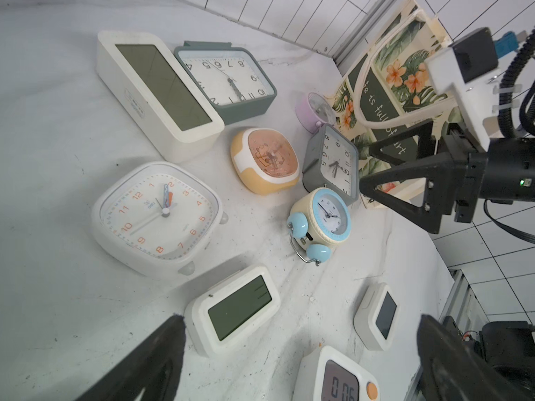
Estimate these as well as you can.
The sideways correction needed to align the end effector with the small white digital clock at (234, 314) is 6 cm left.
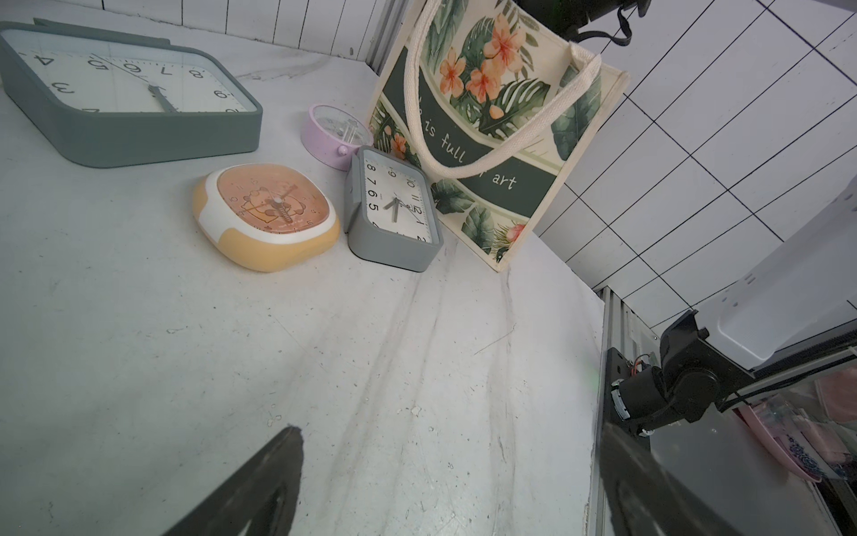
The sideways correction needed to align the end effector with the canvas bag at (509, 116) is 7 cm right.
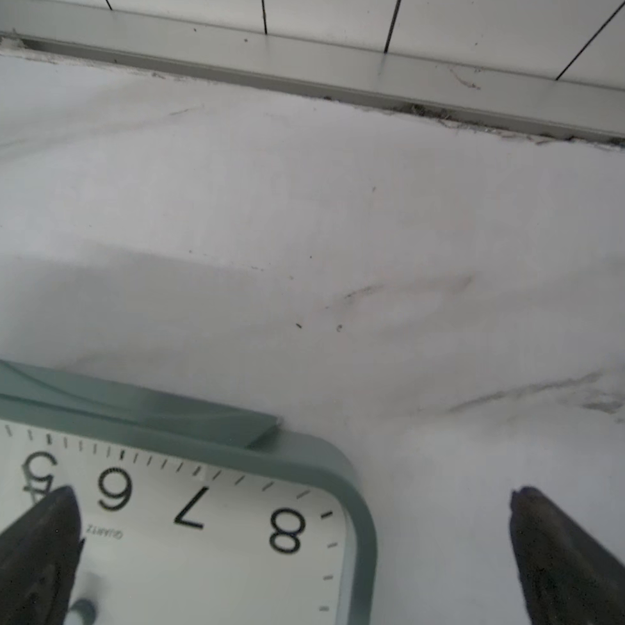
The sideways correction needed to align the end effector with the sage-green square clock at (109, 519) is 5 cm left.
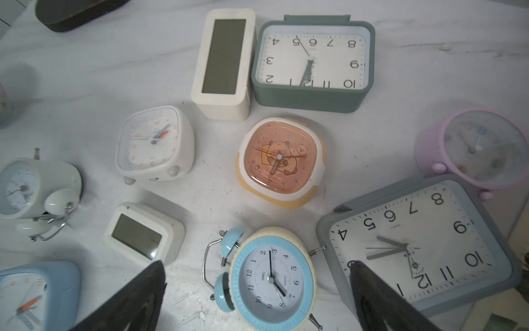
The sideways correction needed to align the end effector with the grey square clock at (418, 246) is 15 cm right.
